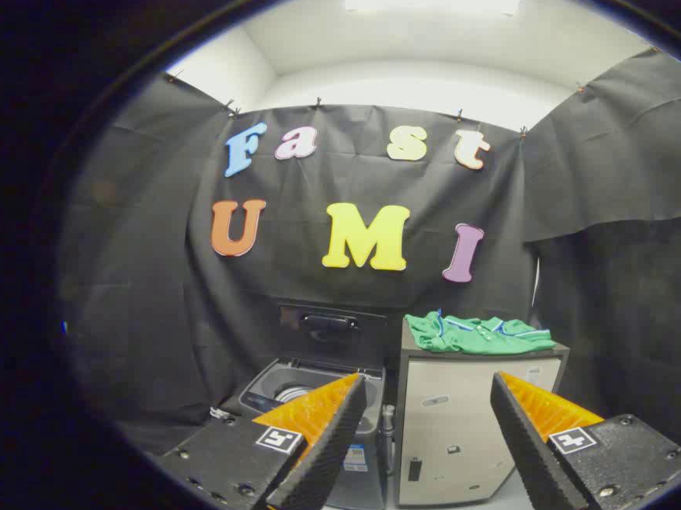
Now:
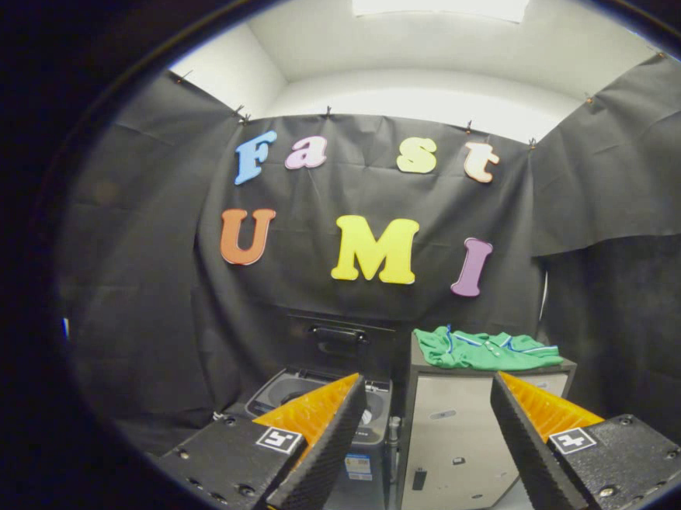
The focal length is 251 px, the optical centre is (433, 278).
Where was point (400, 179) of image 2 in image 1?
[390, 167]
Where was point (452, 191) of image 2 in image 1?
[443, 178]
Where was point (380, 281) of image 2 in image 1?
[371, 268]
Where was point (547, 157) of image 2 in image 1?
[537, 145]
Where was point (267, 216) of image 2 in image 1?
[257, 207]
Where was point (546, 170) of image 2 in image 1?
[537, 157]
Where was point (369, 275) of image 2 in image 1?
[360, 262]
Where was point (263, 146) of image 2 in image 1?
[253, 138]
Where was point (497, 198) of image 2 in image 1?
[488, 184]
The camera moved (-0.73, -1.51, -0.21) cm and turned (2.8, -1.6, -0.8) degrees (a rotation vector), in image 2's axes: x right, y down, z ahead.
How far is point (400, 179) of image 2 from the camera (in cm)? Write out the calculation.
Same point in image 1: (390, 167)
Lens distortion: too large to triangulate
Estimated depth ≈ 106.0 cm
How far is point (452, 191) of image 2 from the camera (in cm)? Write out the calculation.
Same point in image 1: (443, 178)
Lens distortion: too large to triangulate
Estimated depth ≈ 109.9 cm
